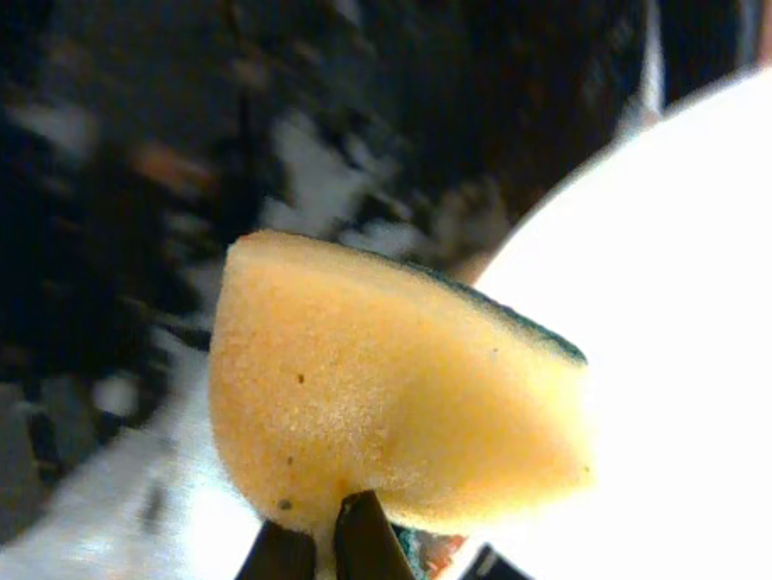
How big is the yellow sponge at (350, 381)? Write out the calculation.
Real size ≈ 5.3 cm
Opposite edges: (210, 385), (581, 377)
Size in the image = √((581 − 210)² + (385 − 377)²) = 371 px
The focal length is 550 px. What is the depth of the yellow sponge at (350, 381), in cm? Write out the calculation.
Distance = focal length × real size ÷ size in the image = 550 × 5.3 ÷ 371 = 7.9 cm
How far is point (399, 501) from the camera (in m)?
0.075
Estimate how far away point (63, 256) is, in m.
0.090
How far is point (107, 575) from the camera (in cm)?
12.3
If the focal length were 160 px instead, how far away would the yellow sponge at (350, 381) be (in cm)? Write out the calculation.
Distance = focal length × real size ÷ size in the image = 160 × 5.3 ÷ 371 = 2.3 cm
